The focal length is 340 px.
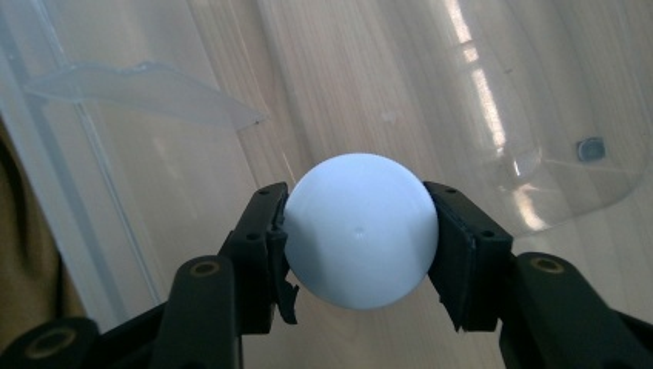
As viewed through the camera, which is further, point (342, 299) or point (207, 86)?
point (207, 86)

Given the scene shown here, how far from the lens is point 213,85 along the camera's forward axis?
15.6 cm

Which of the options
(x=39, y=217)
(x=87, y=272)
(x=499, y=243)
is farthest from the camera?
(x=39, y=217)

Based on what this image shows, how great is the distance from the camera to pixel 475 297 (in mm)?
73

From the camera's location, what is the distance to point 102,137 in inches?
6.35

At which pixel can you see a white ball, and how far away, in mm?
(359, 231), 85 mm

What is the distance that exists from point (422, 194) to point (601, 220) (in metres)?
0.121

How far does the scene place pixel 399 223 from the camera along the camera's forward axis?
86 mm

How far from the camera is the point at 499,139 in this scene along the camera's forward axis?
0.496ft

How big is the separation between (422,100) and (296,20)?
68mm

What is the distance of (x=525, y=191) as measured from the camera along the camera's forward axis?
153mm

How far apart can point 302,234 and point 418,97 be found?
95 millimetres

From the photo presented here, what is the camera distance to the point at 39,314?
0.192m

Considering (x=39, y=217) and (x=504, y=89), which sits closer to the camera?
(x=504, y=89)

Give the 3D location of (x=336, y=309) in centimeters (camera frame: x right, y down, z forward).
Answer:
(0.5, 6.1, 16.2)

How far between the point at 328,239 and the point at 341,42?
102 millimetres

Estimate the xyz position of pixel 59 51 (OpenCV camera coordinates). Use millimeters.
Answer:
(-128, -64, 159)

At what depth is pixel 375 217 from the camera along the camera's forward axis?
86 mm
